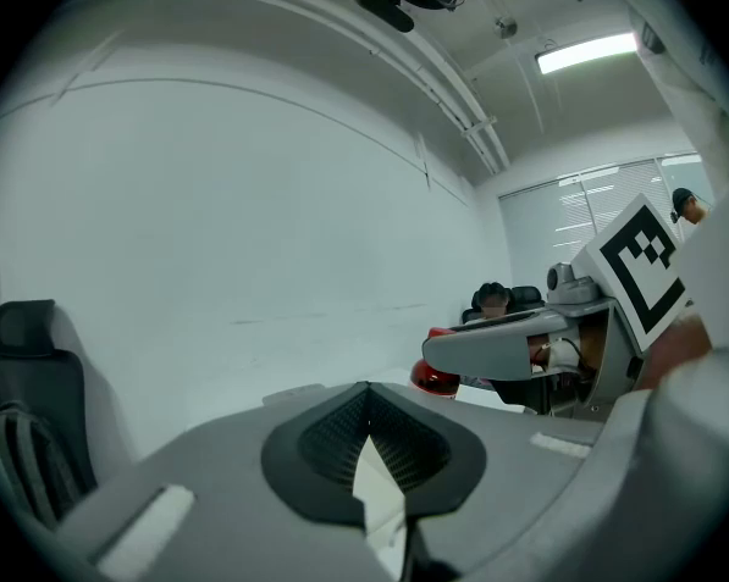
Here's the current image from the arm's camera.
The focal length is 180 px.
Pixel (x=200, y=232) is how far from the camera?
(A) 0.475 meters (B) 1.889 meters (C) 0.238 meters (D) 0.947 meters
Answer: A
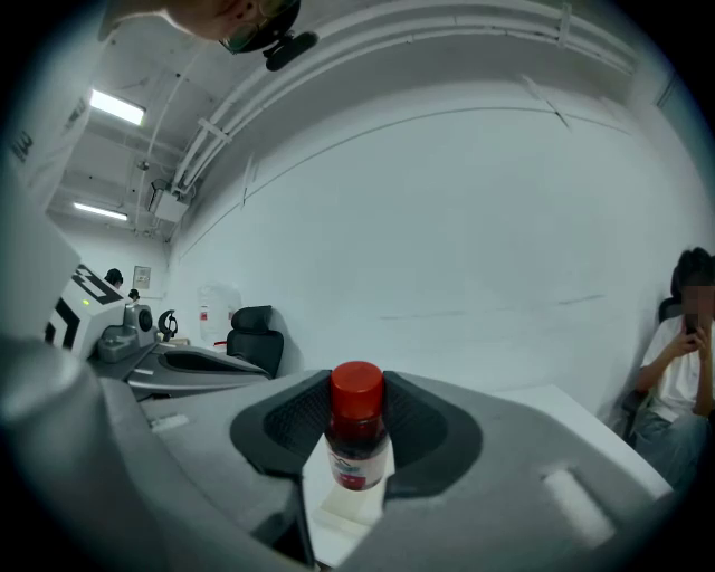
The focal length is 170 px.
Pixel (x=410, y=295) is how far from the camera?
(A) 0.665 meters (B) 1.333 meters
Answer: A
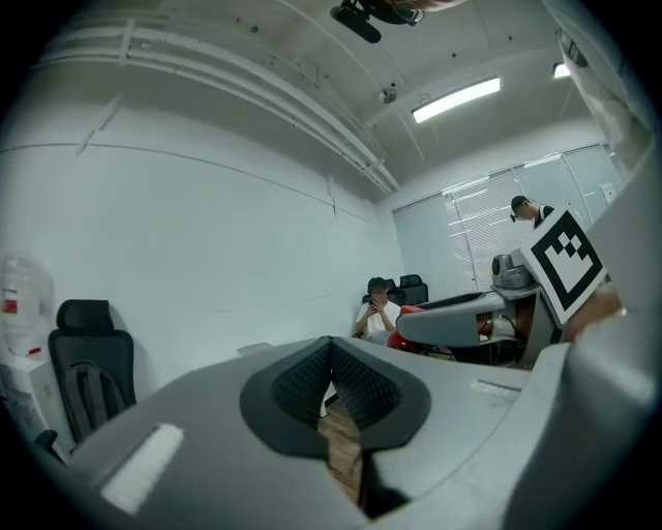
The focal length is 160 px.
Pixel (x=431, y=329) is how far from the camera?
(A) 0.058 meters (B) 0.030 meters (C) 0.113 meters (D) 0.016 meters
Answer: C
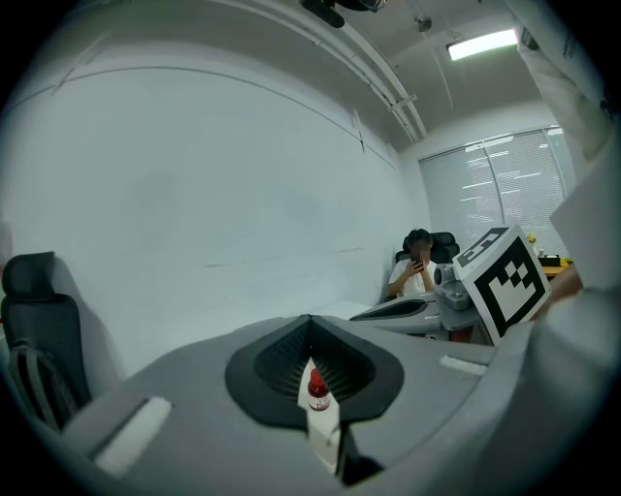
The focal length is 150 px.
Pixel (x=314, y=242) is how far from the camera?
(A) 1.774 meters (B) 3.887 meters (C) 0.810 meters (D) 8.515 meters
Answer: C
